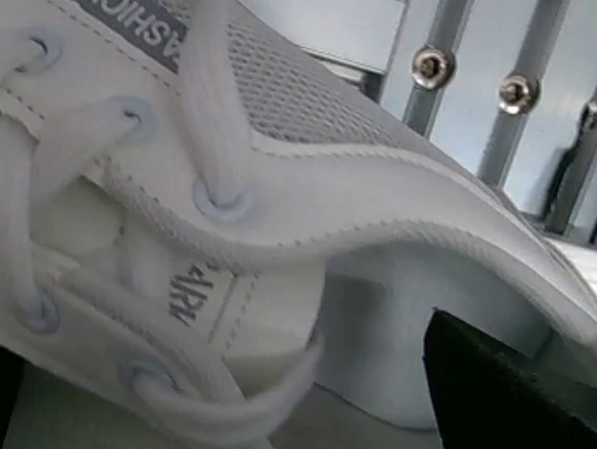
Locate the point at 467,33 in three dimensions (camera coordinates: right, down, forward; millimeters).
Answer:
(48, -55, 202)

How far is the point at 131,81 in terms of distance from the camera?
108 mm

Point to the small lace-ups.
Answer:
[23,92]

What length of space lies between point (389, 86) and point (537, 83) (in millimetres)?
49

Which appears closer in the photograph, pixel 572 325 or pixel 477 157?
pixel 572 325

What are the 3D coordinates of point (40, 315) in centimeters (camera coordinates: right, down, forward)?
(-3.9, 1.4, 9.9)

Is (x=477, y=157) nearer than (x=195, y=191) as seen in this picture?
No

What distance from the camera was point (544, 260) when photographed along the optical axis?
0.115 m

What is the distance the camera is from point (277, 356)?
0.105 metres

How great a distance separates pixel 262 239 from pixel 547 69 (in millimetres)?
144

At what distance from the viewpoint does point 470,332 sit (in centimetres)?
13.2

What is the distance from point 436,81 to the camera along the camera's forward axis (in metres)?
0.202

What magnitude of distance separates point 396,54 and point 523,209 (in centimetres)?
6.4

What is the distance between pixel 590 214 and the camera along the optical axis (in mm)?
219

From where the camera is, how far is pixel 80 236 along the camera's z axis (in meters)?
0.102

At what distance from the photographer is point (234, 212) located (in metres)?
0.102

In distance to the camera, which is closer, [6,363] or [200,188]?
[200,188]

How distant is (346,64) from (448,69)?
31 millimetres
